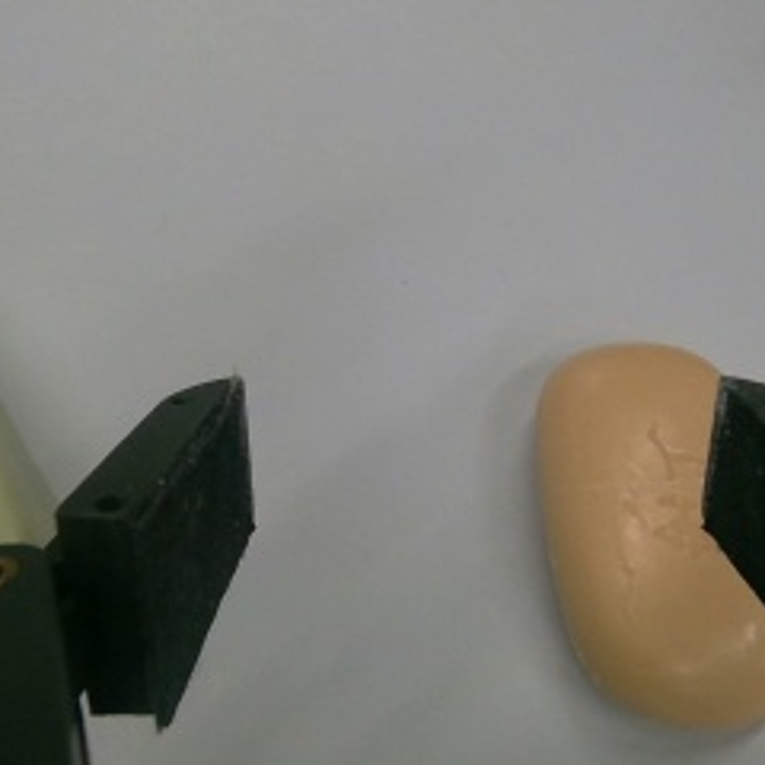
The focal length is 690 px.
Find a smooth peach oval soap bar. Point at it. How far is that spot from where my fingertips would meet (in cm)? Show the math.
Where the fingertips would meet: pixel (467, 422), depth ≈ 11.2 cm
Smooth peach oval soap bar: pixel (683, 648), depth ≈ 13.8 cm
Forward = object depth − fingertip depth = 13.8 − 11.2 = 2.6 cm
Right of the fingertips ≈ 4.6 cm
Down from the fingertips ≈ 4.7 cm
Total distance = √(forward² + right² + down²) = √(2.6² + 4.6² + 4.7²) = 7.1 cm
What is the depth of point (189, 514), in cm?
7.7
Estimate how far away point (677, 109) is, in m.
0.26
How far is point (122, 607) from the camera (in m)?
0.07
